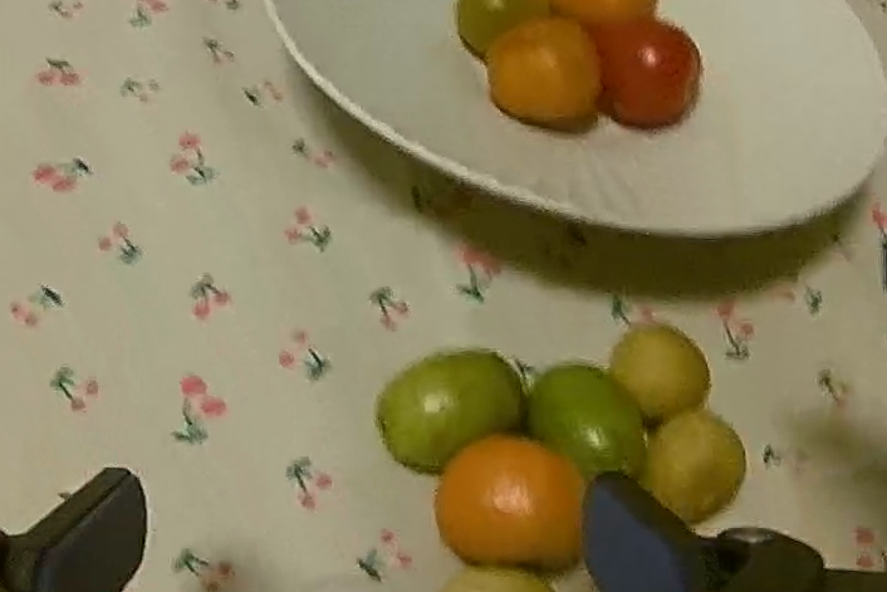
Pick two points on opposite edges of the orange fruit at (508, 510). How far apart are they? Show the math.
Physical size ≈ 2.8 cm
Endpoints: (504, 566), (514, 436)
Size in the image = √((514 - 504)² + (566 - 436)²) = 130 px
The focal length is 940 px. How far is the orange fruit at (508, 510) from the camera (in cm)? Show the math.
Depth = focal length · physical size / size in the image = 940 · 2.8 / 130 = 20.2 cm
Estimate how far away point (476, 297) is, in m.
0.257
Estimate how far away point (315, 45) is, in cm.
26.6
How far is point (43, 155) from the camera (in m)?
0.280
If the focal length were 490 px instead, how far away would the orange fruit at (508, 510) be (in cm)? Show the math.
Depth = focal length · physical size / size in the image = 490 · 2.8 / 130 = 10.6 cm
